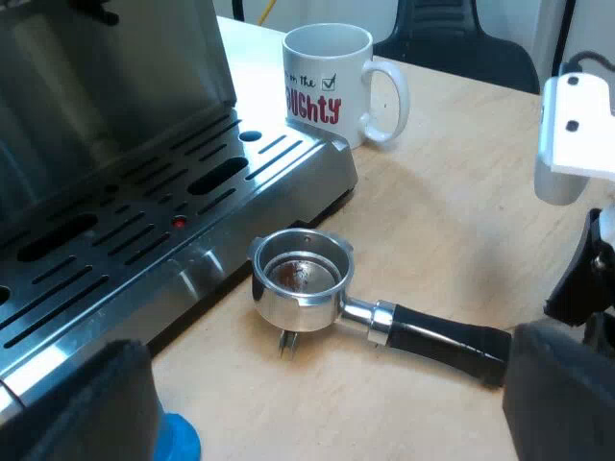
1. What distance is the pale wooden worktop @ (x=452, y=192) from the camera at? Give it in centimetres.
49.9 cm.
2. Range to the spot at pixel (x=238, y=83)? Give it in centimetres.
67.4 cm.
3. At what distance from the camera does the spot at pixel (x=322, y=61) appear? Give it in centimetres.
49.1 cm.
